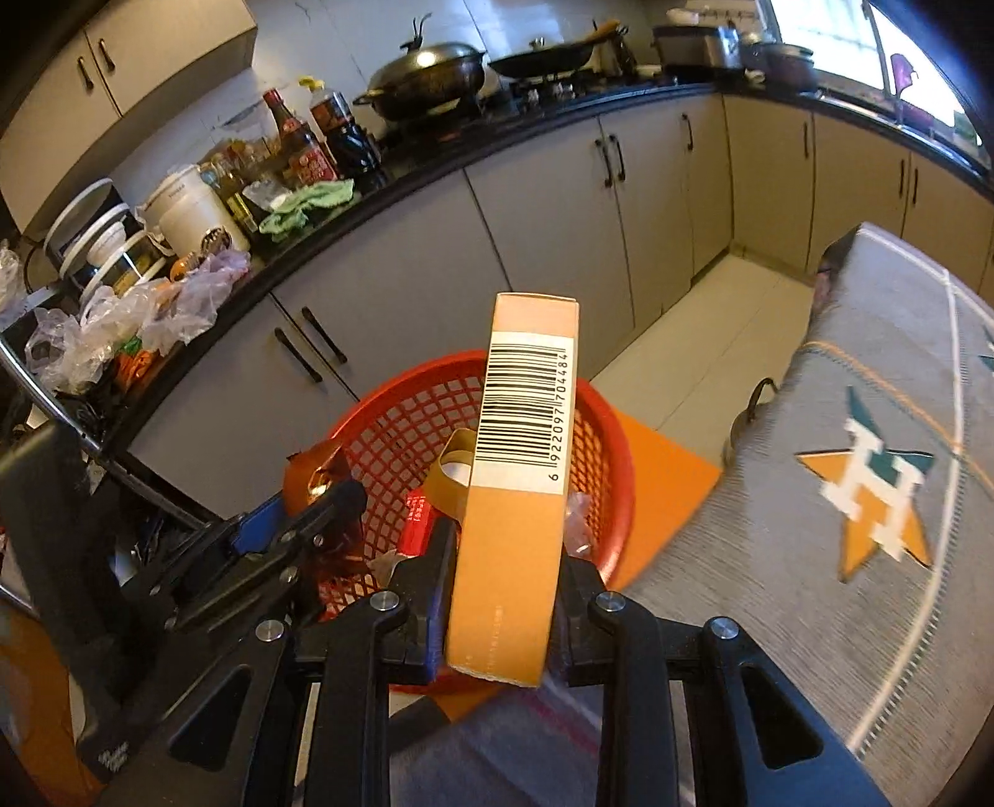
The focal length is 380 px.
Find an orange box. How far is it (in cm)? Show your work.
Position in the image: (519, 483)
Endpoints: (470, 481), (566, 495)
Span in the image = sqrt((566 - 470)**2 + (495 - 481)**2) = 97 px
Actual span ~ 2.3 cm
Distance = focal length * actual span / span in the image = 380 * 2.3 / 97 = 9.0 cm
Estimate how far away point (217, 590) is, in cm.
9.8
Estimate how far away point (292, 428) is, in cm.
63.8
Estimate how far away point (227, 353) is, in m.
0.494
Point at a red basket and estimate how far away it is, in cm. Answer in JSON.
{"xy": [395, 432], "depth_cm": 28.1}
